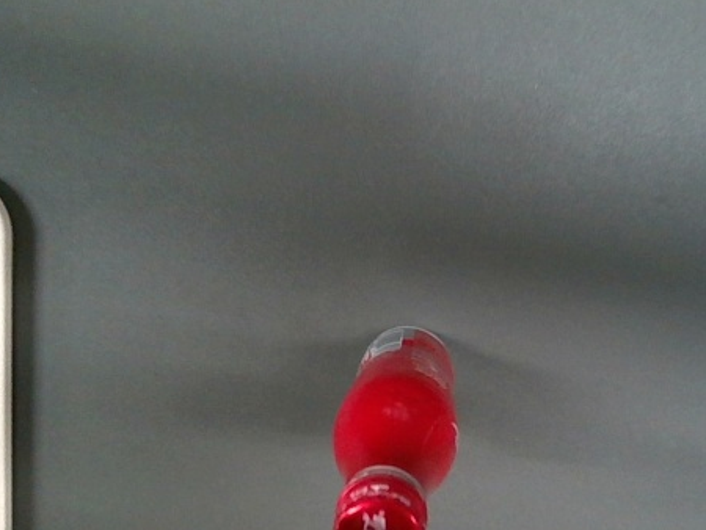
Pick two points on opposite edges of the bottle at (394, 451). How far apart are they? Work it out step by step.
Real size ≈ 4.6 cm
Edge pixels: (334, 451), (455, 451)
Size in the image = 455 − 334 = 121 px
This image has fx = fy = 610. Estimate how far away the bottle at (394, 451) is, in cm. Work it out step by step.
Distance from the camera = focal length × real size / size in the image = 610 × 4.6 / 121 = 23.2 cm
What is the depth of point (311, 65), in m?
0.316
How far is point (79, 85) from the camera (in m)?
0.321
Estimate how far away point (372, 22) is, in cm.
31.1
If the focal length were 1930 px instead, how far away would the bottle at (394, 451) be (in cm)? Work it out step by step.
Distance from the camera = focal length × real size / size in the image = 1930 × 4.6 / 121 = 73.4 cm
